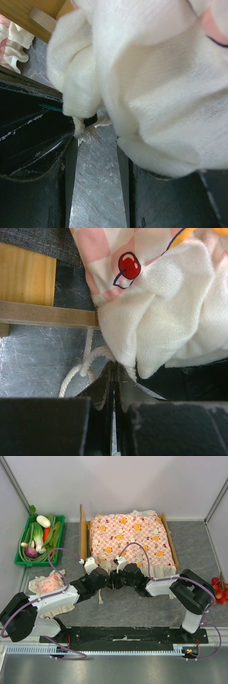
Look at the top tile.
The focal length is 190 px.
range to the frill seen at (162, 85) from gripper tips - 97 millimetres.
